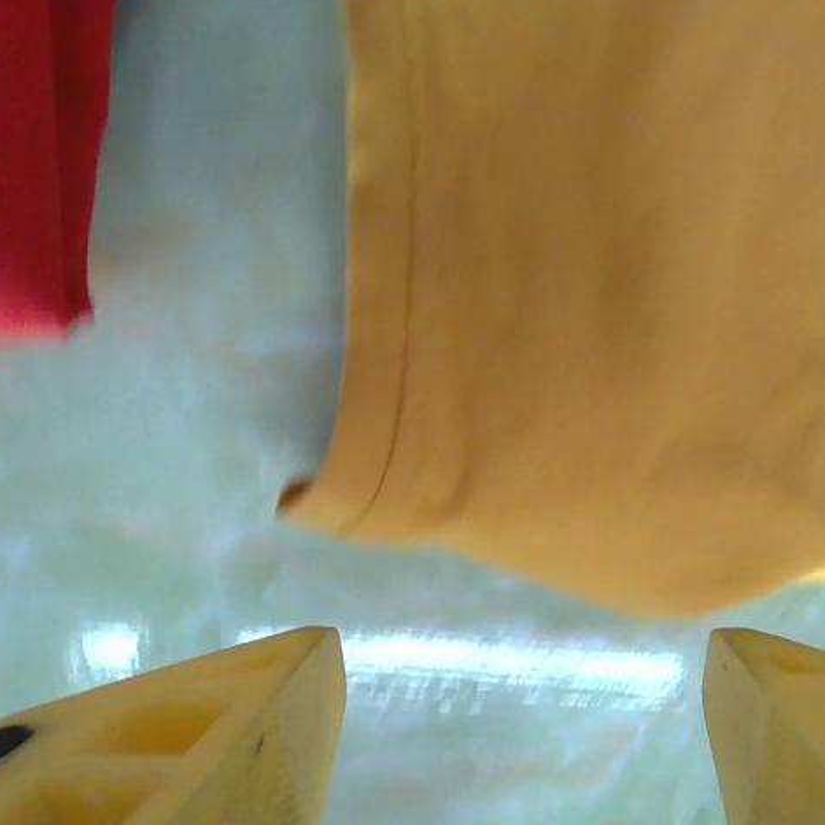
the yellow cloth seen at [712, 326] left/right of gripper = Right.
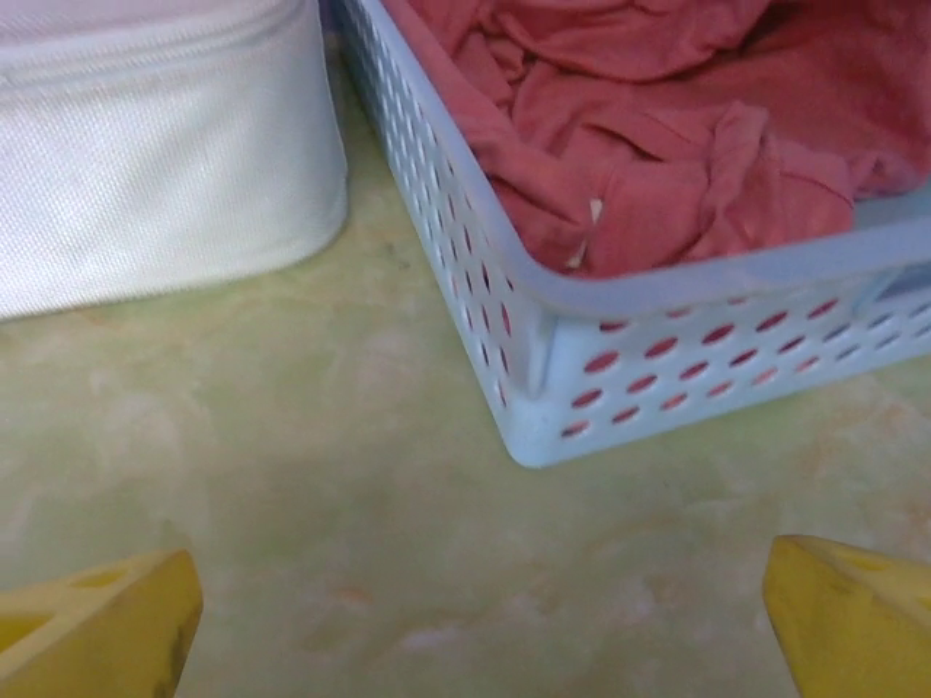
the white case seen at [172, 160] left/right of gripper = Left.
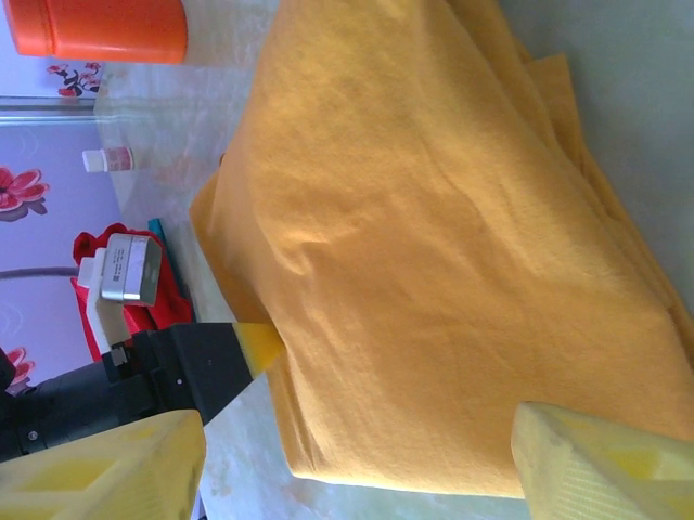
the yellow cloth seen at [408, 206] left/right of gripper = Right.
